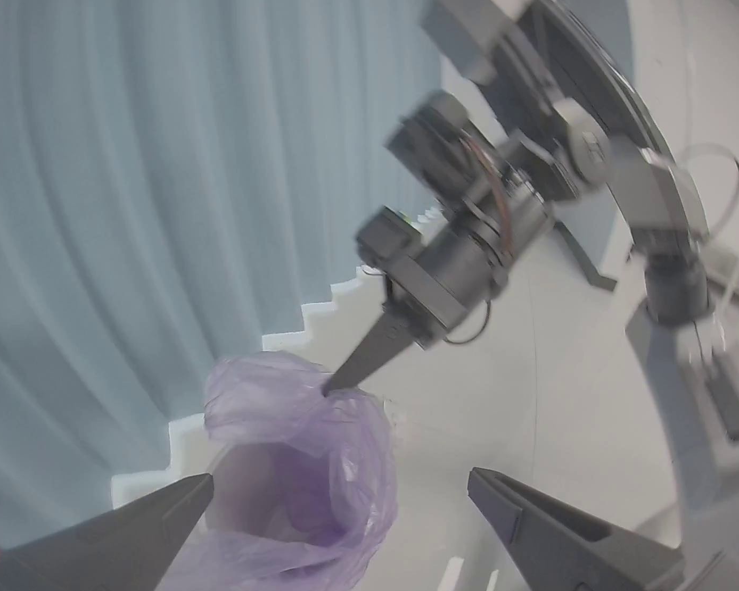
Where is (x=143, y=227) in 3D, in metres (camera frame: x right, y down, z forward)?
(-0.364, -0.126, 0.363)

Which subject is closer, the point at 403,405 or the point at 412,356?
the point at 403,405

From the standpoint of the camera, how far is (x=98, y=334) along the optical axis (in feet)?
1.149

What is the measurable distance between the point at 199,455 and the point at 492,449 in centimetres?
69.5

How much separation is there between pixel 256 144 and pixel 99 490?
85.5 cm

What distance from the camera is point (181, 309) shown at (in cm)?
49.3

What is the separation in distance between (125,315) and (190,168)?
0.303 meters

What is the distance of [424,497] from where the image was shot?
1.513ft

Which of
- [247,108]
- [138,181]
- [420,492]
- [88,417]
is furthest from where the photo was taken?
[247,108]

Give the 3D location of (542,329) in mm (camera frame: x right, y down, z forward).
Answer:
(663, 110, 968)

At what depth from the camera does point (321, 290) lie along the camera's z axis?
1009mm

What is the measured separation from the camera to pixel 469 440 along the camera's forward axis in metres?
0.582

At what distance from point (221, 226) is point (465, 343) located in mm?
779

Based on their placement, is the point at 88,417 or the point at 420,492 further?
the point at 420,492

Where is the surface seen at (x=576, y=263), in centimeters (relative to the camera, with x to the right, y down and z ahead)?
(133.7, -24.8, 159.4)

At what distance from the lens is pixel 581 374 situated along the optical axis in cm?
76.7

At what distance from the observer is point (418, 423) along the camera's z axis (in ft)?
2.039

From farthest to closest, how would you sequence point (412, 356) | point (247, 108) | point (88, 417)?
point (412, 356) → point (247, 108) → point (88, 417)

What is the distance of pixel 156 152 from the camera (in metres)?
0.401

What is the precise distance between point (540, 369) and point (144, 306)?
1046mm

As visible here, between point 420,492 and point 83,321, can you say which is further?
point 420,492

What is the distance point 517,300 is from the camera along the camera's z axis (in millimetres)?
1145

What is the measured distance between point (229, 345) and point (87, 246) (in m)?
0.409
